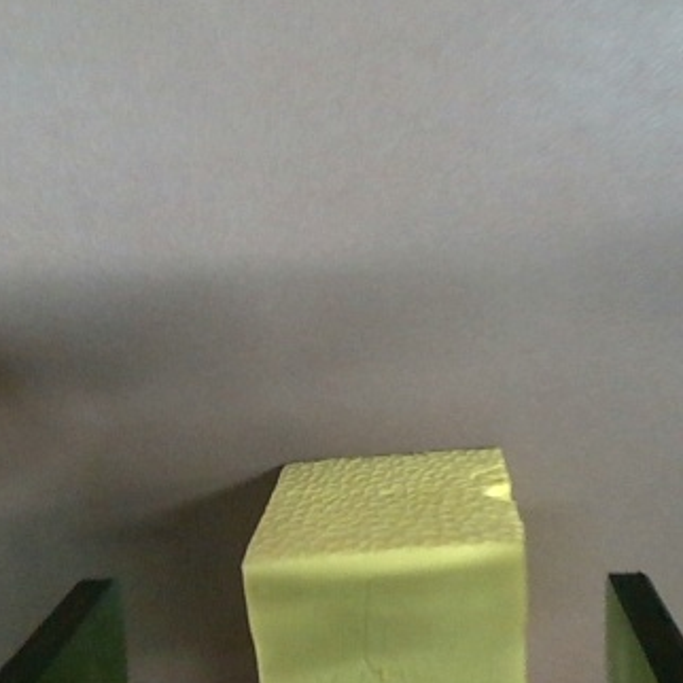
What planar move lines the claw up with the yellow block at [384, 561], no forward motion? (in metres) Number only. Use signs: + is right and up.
[0.004, 0.005]
